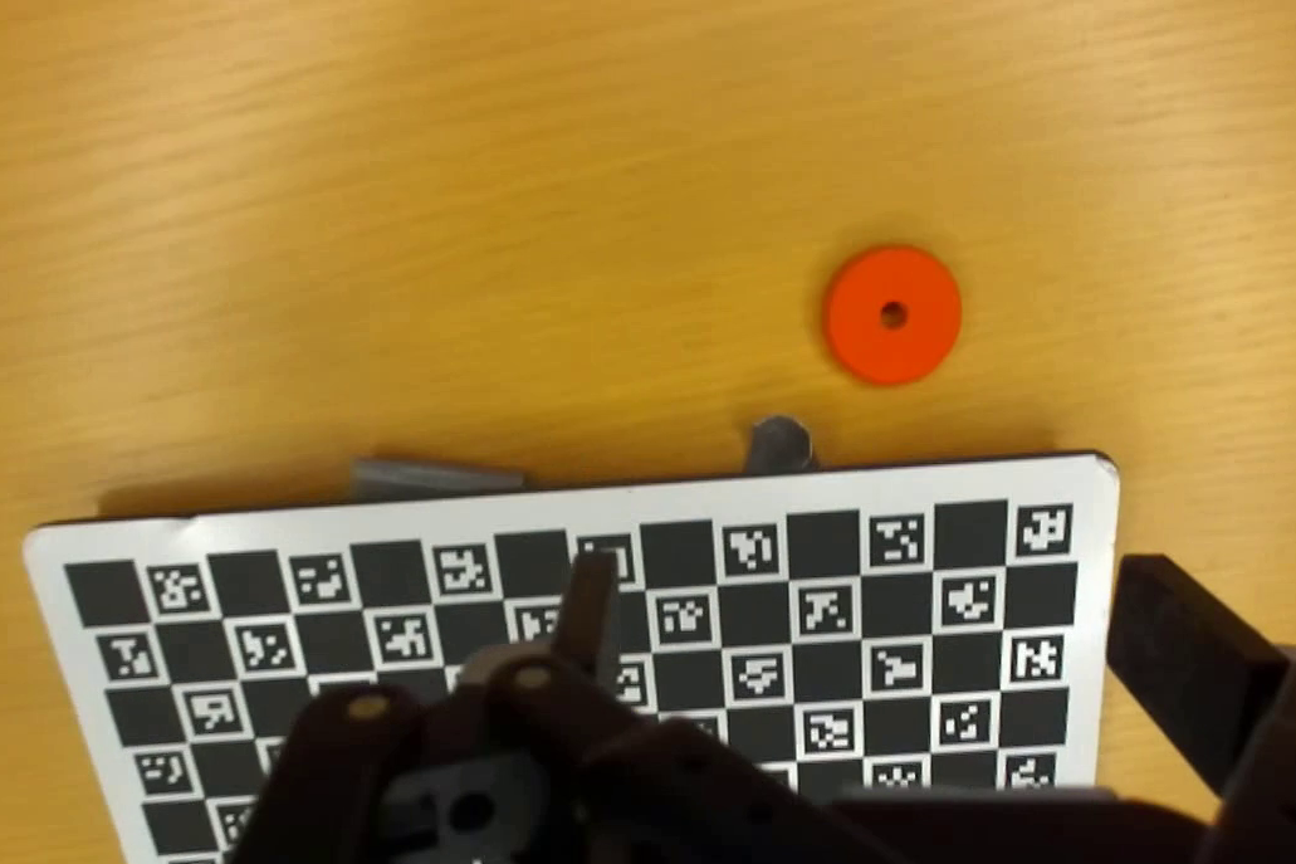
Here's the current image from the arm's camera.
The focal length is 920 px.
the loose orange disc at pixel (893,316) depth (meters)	0.252
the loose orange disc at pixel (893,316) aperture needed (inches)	1.4
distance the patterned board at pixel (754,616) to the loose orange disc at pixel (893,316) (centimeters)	9.2
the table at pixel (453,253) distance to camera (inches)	10.0
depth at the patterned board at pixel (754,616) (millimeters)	261
